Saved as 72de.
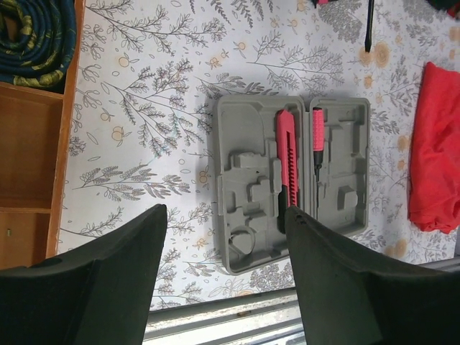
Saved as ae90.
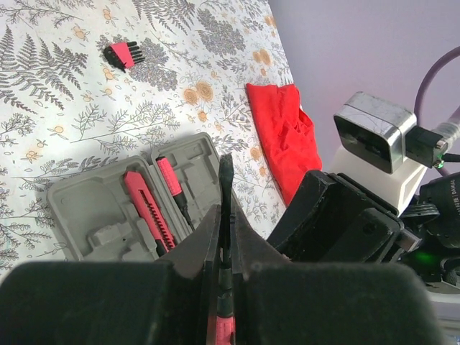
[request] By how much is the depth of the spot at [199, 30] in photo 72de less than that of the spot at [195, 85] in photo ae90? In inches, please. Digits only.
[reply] 8.1
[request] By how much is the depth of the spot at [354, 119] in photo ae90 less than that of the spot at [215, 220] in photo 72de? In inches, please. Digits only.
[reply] 6.3
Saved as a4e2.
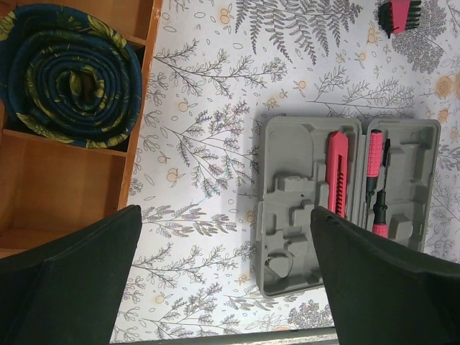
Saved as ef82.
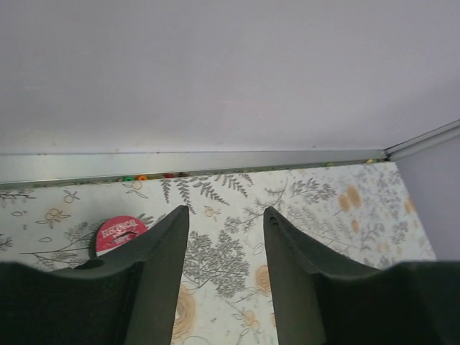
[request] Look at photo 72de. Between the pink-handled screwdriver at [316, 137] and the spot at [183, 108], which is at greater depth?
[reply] pink-handled screwdriver at [316, 137]
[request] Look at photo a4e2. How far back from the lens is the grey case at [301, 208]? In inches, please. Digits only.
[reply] 12.6
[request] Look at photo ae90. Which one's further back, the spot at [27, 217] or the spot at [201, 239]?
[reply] spot at [27, 217]
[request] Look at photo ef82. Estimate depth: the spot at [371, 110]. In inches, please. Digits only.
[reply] 12.7
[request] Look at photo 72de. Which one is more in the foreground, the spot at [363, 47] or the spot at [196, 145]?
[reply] spot at [196, 145]
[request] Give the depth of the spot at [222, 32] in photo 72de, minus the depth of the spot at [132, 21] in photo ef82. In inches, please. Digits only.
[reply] 7.7
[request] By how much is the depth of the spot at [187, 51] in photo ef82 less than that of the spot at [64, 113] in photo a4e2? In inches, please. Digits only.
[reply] 2.5
